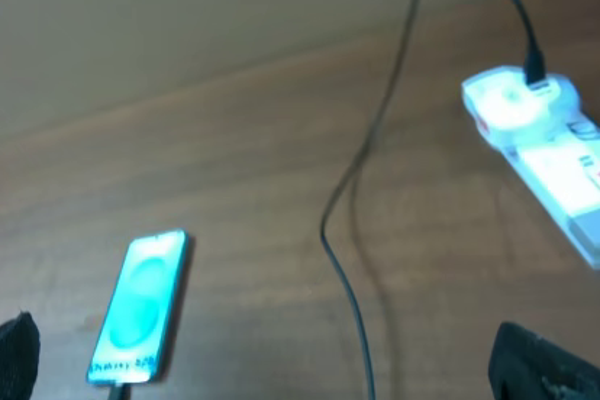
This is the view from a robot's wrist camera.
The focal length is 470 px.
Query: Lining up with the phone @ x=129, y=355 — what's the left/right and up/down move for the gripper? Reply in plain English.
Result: Jog 11.2 cm left and 22.5 cm down.
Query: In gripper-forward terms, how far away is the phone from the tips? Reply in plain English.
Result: It's 21.3 cm.
